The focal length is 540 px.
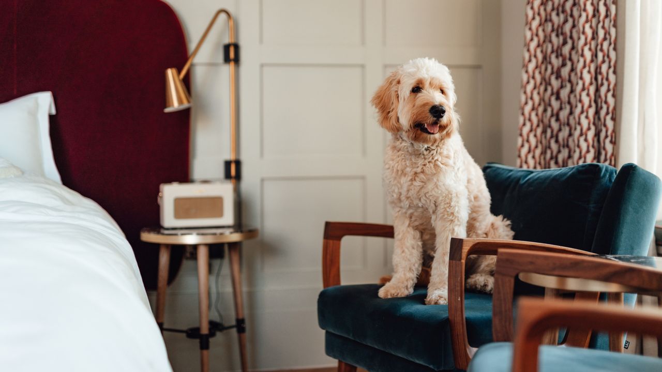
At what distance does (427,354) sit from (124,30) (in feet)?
7.23

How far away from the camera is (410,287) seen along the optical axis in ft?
6.00

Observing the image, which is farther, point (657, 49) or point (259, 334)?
point (259, 334)

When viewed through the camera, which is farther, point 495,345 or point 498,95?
point 498,95

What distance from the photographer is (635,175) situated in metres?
1.52

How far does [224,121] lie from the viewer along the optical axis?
285 cm

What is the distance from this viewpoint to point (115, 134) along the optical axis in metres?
2.73

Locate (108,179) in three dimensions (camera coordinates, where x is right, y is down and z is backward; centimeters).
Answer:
(-113, -4, -272)

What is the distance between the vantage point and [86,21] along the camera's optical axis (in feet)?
8.85

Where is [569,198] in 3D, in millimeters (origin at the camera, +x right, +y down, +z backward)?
(781, 40, -1757)

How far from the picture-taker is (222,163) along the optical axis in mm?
2850

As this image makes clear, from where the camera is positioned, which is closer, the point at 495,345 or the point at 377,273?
the point at 495,345

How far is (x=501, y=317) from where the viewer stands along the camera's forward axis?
1144 millimetres

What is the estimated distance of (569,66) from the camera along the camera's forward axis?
236 centimetres

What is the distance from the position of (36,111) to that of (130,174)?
51cm

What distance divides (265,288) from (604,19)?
6.62 ft

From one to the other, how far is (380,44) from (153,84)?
4.01ft

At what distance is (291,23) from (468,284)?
1.74m

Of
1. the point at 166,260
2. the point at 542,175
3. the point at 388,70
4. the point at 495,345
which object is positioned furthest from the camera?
the point at 388,70

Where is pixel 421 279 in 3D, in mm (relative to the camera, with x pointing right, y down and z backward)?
(329, 342, -1956)

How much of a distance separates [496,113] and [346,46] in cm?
95

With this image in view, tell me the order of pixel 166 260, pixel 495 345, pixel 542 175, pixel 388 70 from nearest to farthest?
pixel 495 345 → pixel 542 175 → pixel 166 260 → pixel 388 70

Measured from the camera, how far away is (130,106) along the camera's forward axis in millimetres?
2732
